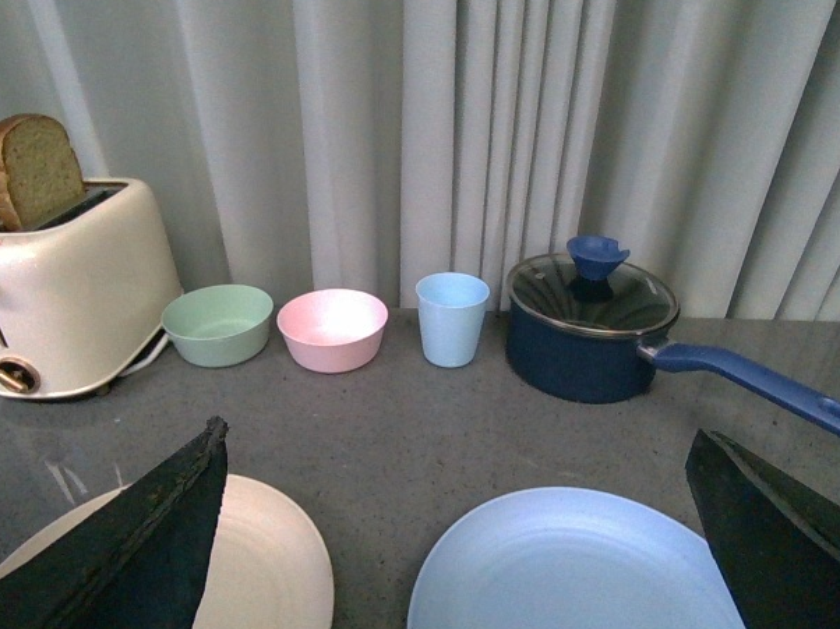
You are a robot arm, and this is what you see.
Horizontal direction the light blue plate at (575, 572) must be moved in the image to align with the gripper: left.
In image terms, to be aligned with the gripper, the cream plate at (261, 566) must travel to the right.
